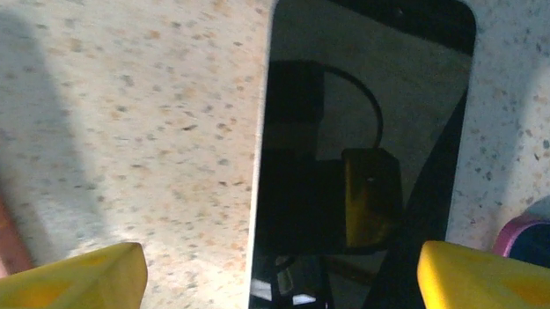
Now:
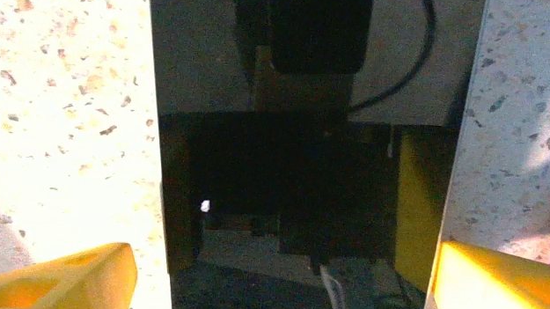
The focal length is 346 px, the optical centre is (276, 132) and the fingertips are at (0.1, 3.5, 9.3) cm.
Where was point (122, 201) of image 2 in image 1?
[186, 182]
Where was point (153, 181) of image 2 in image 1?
[213, 170]
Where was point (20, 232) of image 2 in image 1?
[99, 198]
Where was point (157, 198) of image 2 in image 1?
[213, 183]
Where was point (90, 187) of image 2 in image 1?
[164, 168]
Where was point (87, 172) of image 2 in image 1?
[165, 156]
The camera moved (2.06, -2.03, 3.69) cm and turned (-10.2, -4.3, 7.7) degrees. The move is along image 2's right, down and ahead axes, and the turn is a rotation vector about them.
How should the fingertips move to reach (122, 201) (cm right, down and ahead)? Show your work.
In image 1: (186, 182)
Lens distortion: small
With the camera's turn undone = (186, 182) rotated by (10.2, 4.3, -7.7) degrees = (217, 129)
Parallax in x = 217 - 122 = 95 px
Pixels from centre = 217 - 276 = -59 px
Depth = (focal length * move right - pixels from centre * move ahead) / parallax = (346 * 2.06 - (-59) * 3.69) / 95 = (712.76 - (-217.71)) / 95 = 930.47 / 95 = 9.8 cm
Right of the camera = (x - centre x) * depth / focal length = (122 - 276) * 9.8 / 346 = -4.4 cm
Down from the camera = (y - centre y) * depth / focal length = (201 - 132) * 9.8 / 346 = 2.0 cm
Offset = (right, down, depth) - fingertips = (-4.4, 2.0, 9.8) - (0.1, 3.5, 9.3) = (-4.5, -1.5, 0.5) cm
Is that point where the fingertips would close? maybe
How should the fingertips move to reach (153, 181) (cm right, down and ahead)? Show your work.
In image 1: (213, 170)
Lens distortion: small
With the camera's turn undone = (213, 170) rotated by (10.2, 4.3, -7.7) degrees = (241, 115)
Parallax in x = 241 - 153 = 88 px
Pixels from centre = 241 - 276 = -35 px
Depth = (focal length * move right - pixels from centre * move ahead) / parallax = (346 * 2.06 - (-35) * 3.69) / 88 = (712.76 - (-129.15)) / 88 = 841.91 / 88 = 9.6 cm
Right of the camera = (x - centre x) * depth / focal length = (153 - 276) * 9.6 / 346 = -3.4 cm
Down from the camera = (y - centre y) * depth / focal length = (181 - 132) * 9.6 / 346 = 1.4 cm
Offset = (right, down, depth) - fingertips = (-3.4, 1.4, 9.6) - (0.1, 3.5, 9.3) = (-3.5, -2.1, 0.3) cm
Is that point where the fingertips would close? maybe
